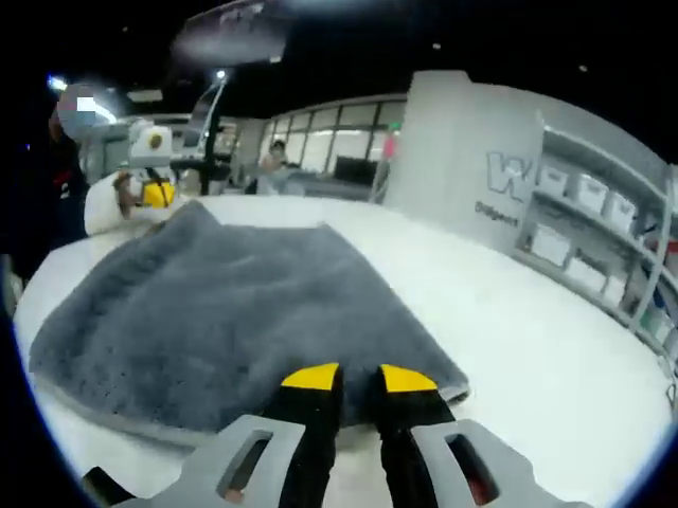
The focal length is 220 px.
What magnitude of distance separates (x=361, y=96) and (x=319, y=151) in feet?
5.301

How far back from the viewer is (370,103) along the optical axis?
136.17 inches

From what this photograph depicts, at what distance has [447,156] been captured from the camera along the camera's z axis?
2244 millimetres

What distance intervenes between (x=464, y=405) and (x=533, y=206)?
2.544m

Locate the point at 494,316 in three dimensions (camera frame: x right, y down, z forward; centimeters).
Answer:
(19.4, 7.4, 26.2)

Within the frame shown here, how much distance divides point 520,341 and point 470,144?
2.618 metres

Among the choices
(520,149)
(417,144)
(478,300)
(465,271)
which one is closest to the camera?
(478,300)

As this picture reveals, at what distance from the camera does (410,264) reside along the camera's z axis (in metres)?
0.422

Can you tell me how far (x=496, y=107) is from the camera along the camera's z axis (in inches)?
68.50

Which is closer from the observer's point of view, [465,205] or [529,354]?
[529,354]

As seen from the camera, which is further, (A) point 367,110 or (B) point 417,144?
(A) point 367,110

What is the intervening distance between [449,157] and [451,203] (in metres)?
0.559

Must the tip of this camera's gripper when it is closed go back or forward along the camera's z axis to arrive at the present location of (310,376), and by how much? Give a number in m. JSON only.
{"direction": "back", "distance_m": 0.034}

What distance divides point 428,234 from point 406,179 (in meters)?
2.051

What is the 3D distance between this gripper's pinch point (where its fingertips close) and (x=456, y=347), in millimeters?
116

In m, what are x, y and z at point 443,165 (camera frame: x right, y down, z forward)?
(1.046, -1.141, 2.300)

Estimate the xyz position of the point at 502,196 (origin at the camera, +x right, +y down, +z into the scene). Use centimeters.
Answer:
(162.5, -73.5, 198.8)

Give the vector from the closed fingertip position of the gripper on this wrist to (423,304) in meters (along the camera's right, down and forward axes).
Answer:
(0.078, -0.004, 0.147)

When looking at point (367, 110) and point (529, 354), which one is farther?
point (367, 110)

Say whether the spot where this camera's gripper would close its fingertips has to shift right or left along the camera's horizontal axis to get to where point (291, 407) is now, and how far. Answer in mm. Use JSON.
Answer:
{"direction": "left", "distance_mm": 34}

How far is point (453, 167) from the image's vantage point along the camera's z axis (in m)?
2.240

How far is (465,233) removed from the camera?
2342 millimetres

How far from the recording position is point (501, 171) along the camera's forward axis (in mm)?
1936

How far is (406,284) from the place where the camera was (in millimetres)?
330

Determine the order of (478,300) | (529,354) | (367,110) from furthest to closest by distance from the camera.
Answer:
(367,110) → (478,300) → (529,354)

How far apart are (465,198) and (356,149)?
2.493 meters

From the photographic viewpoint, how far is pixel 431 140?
229.1 centimetres
